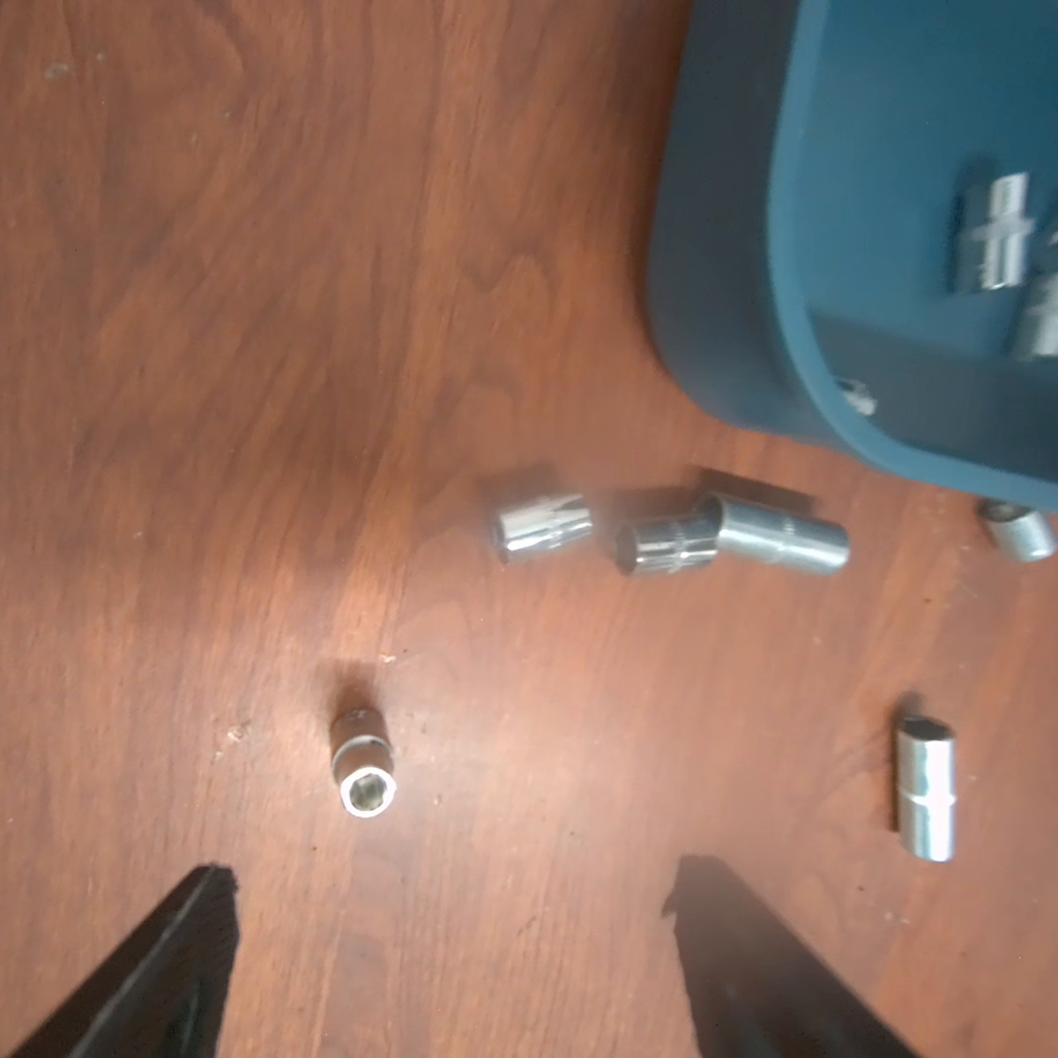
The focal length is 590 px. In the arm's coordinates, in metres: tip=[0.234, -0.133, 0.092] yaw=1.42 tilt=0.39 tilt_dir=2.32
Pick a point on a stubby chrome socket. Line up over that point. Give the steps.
Stubby chrome socket: pixel (923, 736)
Spot straight below the gripper: (394, 671)
Offset right in the picture ≈ 0.191 m
Offset up in the picture ≈ -0.038 m
Picture right, in the arm's axes = (cos(yaw), sin(yaw)) = (cos(1.42), sin(1.42)) = (0.150, 0.989)
Picture up, in the arm's axes = (-sin(yaw), cos(yaw)) = (-0.989, 0.150)
Move = offset right * picture right + offset up * picture up = 0.191 * (0.150, 0.989) + (-0.038) * (-0.989, 0.150) = (0.066, 0.183) m
Target = tip + move = (0.234, -0.133) + (0.066, 0.183) = (0.300, 0.050) m
Distance to move = sqrt(0.066^2 + 0.183^2) = 0.195 m
Lined up before the move (within 0.02 m)? 0.195 >= 0.02, so no
